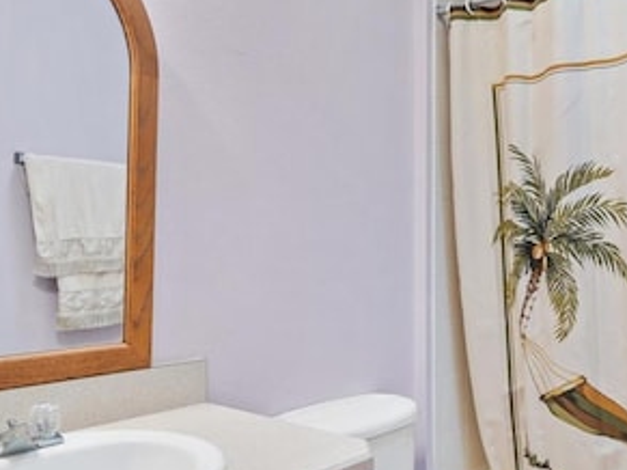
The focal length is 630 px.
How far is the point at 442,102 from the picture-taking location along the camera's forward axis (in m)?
2.10

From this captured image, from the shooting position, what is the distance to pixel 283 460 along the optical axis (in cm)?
102

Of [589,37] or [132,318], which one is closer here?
[132,318]

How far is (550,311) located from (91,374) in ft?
4.27

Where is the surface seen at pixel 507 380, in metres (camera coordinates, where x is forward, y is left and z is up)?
(1.95, -0.63, -0.47)

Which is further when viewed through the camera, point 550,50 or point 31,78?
point 550,50

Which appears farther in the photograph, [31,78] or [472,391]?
[472,391]

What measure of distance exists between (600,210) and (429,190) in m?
0.54

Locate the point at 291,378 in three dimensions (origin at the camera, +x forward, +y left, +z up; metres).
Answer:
(1.63, 0.05, -0.37)

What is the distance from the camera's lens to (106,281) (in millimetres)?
1323

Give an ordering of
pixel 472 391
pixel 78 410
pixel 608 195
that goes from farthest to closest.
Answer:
pixel 472 391 → pixel 608 195 → pixel 78 410

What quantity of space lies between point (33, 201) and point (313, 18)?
87 cm

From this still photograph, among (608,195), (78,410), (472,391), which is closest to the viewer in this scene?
(78,410)

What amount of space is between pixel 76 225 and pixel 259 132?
1.62 ft

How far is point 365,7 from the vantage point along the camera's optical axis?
1.88 metres

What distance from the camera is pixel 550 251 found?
186cm

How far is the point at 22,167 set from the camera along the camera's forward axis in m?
1.27

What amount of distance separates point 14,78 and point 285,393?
2.99 ft

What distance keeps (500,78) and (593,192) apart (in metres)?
0.49

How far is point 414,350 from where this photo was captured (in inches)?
78.8

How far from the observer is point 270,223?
1.60 meters

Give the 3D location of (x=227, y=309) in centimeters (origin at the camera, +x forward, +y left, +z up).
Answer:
(151, 19, -18)

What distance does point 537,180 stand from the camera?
74.7 inches
